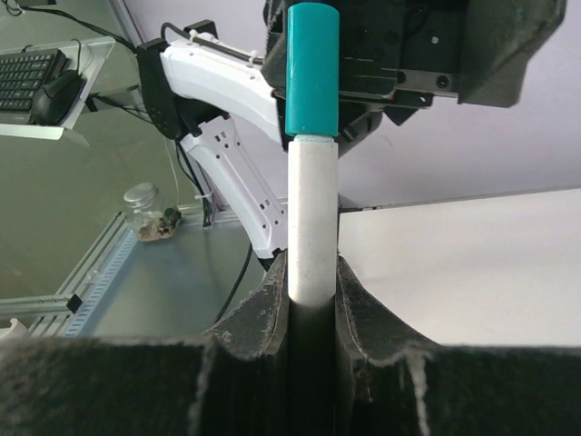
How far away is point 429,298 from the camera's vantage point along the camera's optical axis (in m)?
0.60

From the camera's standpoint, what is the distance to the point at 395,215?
0.77m

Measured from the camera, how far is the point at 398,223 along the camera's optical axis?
747mm

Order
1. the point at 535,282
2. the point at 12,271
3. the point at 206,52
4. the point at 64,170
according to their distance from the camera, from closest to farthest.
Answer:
the point at 206,52 < the point at 535,282 < the point at 64,170 < the point at 12,271

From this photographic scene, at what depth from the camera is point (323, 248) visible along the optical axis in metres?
0.10

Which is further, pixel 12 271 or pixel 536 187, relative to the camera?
pixel 12 271

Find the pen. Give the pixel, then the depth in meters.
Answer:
(310, 219), 0.095 meters

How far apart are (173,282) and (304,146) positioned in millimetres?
736

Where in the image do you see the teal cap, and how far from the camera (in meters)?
(310, 68), 0.088 meters

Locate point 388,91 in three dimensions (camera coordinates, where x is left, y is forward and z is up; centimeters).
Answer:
(-4.5, 17.6, 5.8)

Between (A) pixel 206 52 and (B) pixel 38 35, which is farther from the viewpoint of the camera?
(B) pixel 38 35

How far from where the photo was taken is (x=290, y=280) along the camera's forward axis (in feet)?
0.32

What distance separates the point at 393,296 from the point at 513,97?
51.3 cm

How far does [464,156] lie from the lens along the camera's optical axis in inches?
30.13

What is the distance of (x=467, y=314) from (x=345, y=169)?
395 millimetres

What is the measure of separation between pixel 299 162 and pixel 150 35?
73.9cm

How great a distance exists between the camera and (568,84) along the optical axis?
64.7 cm

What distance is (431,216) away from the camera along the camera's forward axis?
0.74 m

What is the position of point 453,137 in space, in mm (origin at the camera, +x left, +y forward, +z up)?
(-320, 745, 158)
